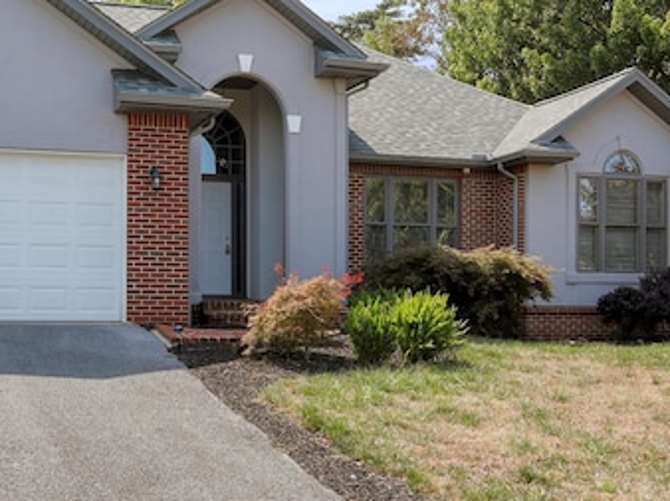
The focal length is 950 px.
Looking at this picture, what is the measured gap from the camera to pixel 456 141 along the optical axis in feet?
60.1

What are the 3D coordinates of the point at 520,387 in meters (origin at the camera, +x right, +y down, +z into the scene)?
(1.92, 1.42, 10.40)

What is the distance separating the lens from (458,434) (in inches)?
320

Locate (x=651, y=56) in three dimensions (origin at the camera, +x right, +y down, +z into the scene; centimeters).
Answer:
(801, -500, 2509)

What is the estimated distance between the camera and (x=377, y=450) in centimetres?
746

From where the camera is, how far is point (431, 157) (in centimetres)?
1739

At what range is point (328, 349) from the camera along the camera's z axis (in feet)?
40.9

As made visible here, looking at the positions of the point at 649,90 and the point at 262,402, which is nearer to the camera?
the point at 262,402

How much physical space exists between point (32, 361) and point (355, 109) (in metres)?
10.2

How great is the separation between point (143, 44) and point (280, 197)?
411cm

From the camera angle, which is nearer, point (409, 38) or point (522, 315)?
point (522, 315)

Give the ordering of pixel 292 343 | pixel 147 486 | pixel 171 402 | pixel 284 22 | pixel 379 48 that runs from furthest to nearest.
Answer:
pixel 379 48 > pixel 284 22 > pixel 292 343 > pixel 171 402 > pixel 147 486

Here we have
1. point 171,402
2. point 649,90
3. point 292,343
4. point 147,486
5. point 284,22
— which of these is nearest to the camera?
point 147,486

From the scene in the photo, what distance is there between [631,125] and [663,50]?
301 inches

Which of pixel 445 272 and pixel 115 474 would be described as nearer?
pixel 115 474

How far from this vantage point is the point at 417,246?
16444mm

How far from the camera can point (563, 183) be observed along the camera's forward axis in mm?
17687

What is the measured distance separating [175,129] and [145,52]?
1.12 meters

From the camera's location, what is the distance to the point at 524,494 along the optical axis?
6.67m

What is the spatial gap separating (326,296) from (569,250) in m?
7.93

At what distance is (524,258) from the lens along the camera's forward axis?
15.7 meters

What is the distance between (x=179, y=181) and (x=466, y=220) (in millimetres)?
6948

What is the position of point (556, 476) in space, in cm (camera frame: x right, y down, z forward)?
(154, 159, 708)
